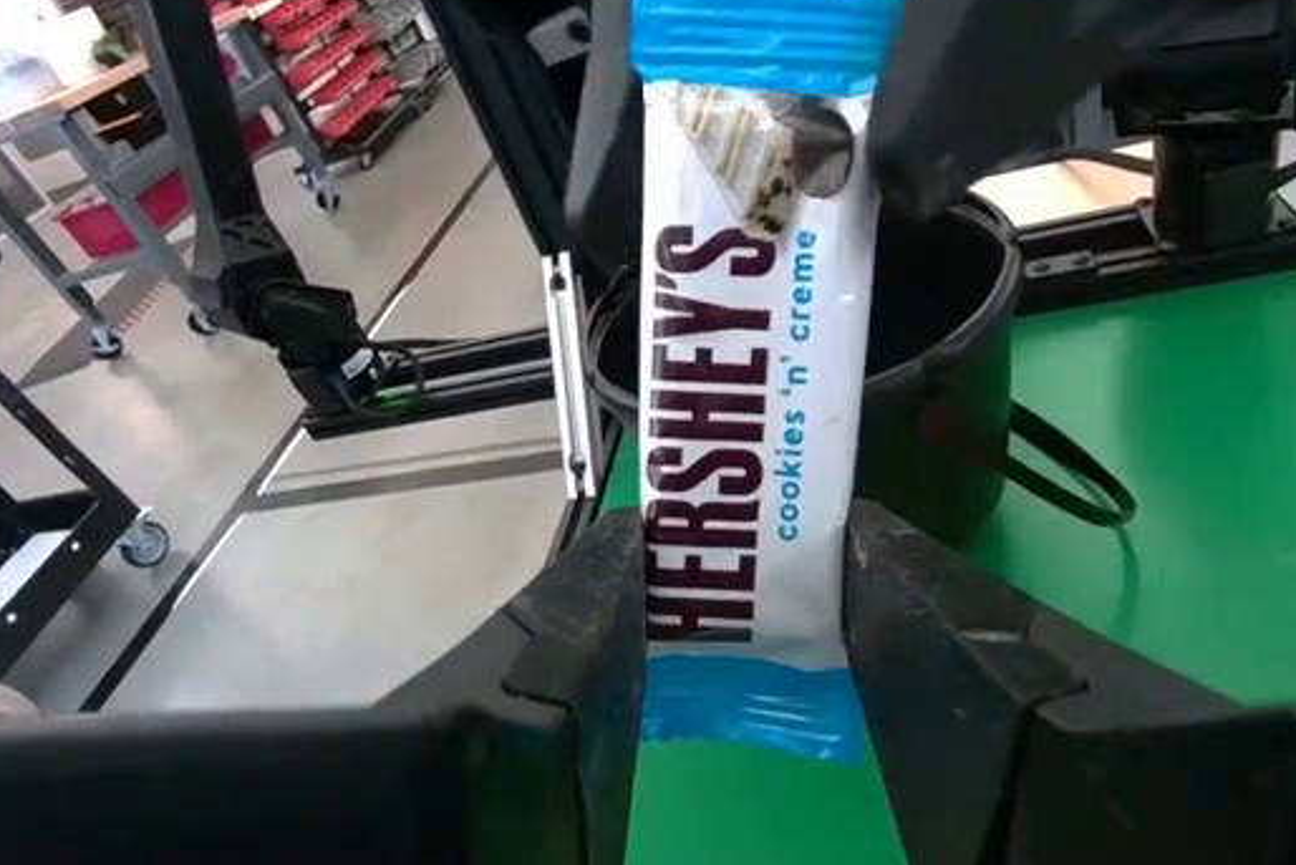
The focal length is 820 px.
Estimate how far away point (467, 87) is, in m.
0.450
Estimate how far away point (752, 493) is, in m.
0.098
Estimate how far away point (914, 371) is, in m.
0.261
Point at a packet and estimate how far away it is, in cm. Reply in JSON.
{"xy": [760, 49], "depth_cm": 8.8}
